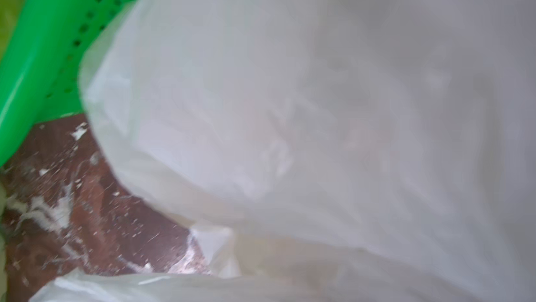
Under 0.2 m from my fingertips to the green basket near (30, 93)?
yes
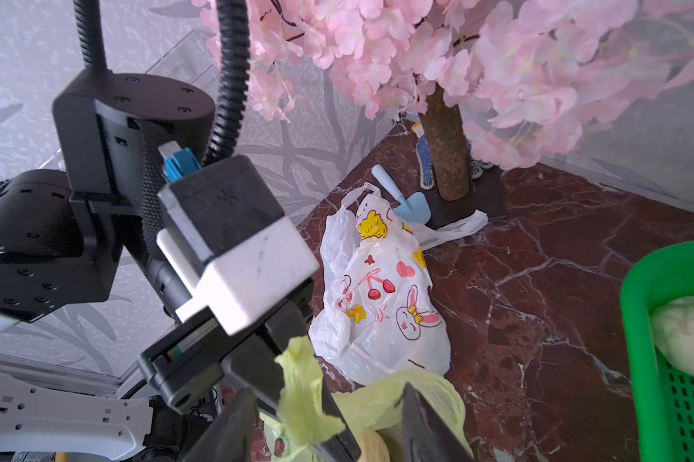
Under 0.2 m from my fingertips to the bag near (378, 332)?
no
